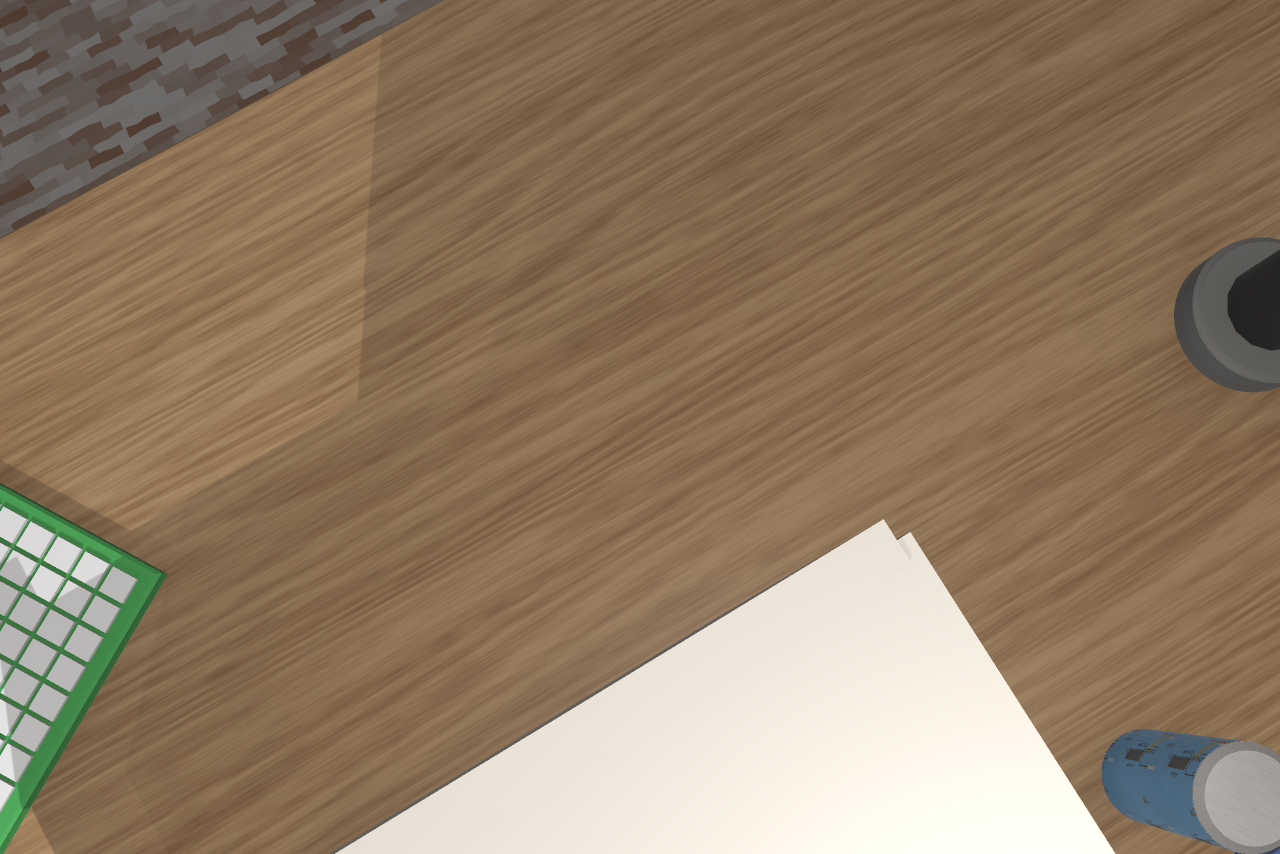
1. Which is farther out, the can at x=1197, y=787 or pixel x=738, y=687?
The can at x=1197, y=787
2. What's the camera's distance to pixel x=91, y=689?
75.3 cm
3. Need the farther of pixel x=686, y=664 and pixel x=137, y=575 from the camera.
Pixel x=137, y=575
4. Find the distance between pixel x=580, y=245 and the camera.
81.6 cm
5. I need to know which of pixel x=998, y=664 and pixel x=1000, y=680 is farther from the camera.
Pixel x=998, y=664
6. Give me the direct distance from pixel x=91, y=689 to the can at x=1197, y=787.
60.2 cm
